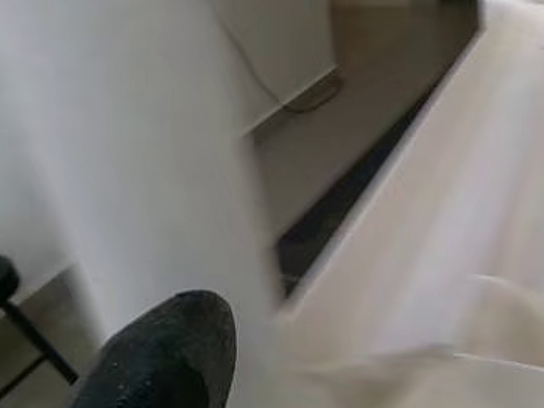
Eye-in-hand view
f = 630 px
1. Is pixel (159, 343) further away from the camera than pixel (480, 38)?
1. No
2. Yes
1
2. Is pixel (518, 0) further away from the camera than pixel (187, 288)?
1. No
2. Yes
2
3. What's the range from the camera to pixel (164, 330)?
1. 184 mm
2. 39 mm
3. 85 mm
4. 401 mm
3
